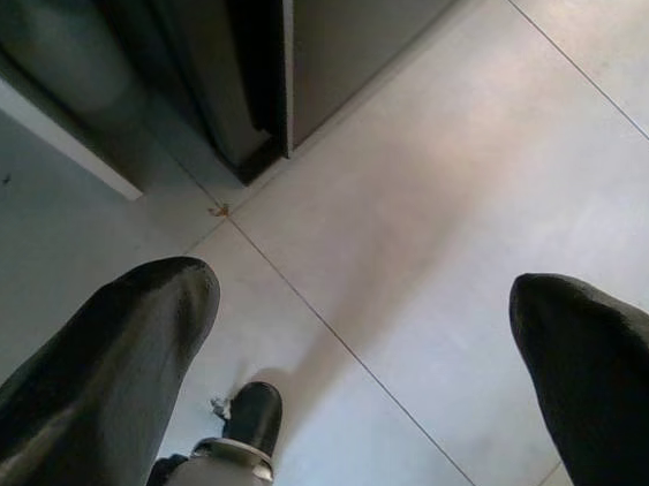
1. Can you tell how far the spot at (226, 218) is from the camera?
Roughly 66.5cm
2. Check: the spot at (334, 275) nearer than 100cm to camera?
Yes
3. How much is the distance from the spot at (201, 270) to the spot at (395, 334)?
Roughly 58.1cm
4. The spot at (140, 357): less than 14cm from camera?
Yes
